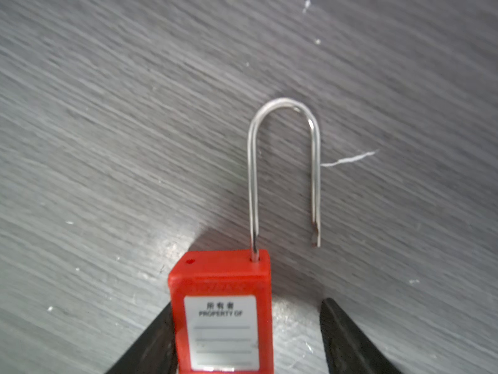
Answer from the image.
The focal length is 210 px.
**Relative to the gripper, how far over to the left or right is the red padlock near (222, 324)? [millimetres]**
11 millimetres left.

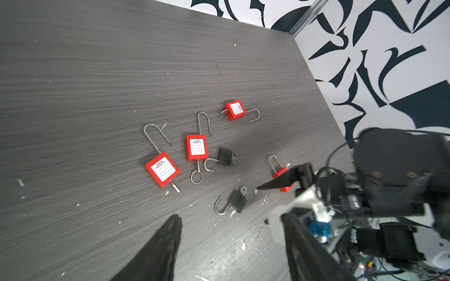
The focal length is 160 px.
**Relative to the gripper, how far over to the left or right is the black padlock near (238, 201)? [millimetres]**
19 millimetres right.

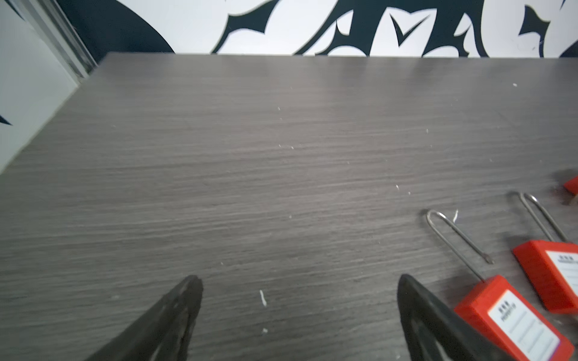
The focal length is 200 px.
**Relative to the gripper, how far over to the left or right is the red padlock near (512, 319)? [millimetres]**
139 millimetres right.

